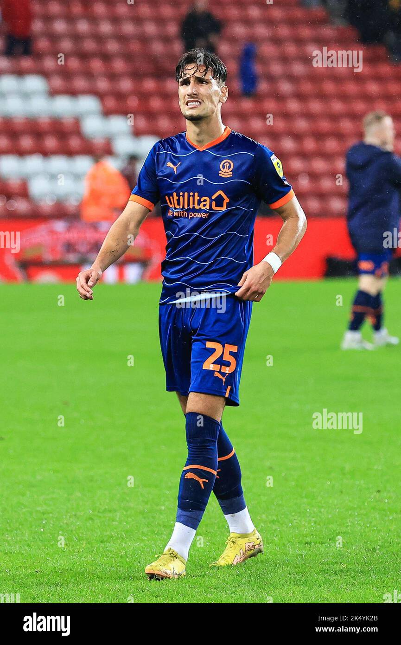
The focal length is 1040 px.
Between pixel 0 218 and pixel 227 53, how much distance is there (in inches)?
344

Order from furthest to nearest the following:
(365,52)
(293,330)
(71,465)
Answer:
(365,52), (293,330), (71,465)

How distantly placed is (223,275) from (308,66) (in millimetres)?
21210

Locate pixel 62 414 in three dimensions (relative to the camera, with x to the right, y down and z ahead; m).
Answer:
(-1.00, 0.67, 7.52)

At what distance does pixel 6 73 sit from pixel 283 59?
646cm

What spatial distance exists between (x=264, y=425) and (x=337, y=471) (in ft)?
4.42

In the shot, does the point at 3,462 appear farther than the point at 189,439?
Yes

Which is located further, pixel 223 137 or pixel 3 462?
pixel 3 462

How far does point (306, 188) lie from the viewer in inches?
869

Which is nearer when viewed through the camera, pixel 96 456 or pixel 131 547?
pixel 131 547

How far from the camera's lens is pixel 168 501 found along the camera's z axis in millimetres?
5184

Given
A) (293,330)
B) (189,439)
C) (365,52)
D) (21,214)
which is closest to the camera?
(189,439)

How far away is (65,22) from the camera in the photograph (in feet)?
79.0

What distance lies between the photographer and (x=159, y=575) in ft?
12.6

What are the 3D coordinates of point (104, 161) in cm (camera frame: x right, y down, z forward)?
(-165, -278, 1791)

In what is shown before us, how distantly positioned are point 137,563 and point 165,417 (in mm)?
3343

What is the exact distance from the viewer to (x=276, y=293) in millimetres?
16203

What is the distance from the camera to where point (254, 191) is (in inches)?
166

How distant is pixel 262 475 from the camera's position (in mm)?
5746

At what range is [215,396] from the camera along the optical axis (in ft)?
13.1

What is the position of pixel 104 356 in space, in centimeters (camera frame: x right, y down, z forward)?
(-96, 34, 1038)

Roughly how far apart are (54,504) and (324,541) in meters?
1.43

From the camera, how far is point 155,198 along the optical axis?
4.34 metres
